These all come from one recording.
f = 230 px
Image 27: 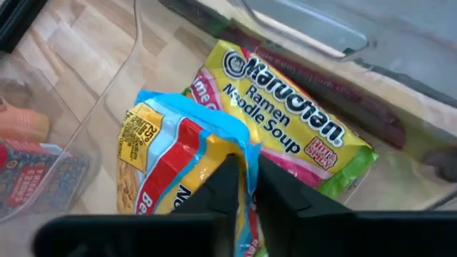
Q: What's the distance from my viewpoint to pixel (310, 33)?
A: 19 cm.
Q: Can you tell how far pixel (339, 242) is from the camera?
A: 4 cm.
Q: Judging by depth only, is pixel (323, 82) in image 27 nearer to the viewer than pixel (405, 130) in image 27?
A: No.
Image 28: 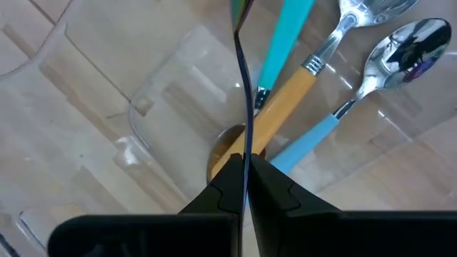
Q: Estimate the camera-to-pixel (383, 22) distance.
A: 13 cm.
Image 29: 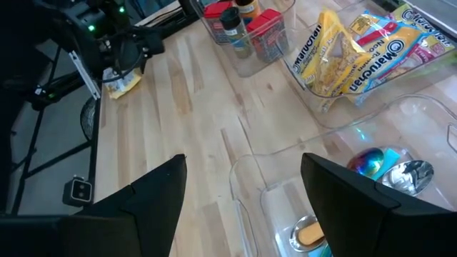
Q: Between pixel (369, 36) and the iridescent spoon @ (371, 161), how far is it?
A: 19 cm.
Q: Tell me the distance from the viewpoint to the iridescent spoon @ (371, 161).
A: 33 cm.
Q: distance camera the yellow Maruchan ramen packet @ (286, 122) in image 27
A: 15 cm.
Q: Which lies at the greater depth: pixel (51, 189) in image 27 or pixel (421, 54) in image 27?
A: Pixel (51, 189) in image 27.
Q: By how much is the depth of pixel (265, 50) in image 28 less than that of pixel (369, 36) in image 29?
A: 21 cm.
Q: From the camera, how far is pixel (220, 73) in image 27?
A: 17 cm.
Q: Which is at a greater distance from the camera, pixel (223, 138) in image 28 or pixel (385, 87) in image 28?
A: Pixel (223, 138) in image 28.
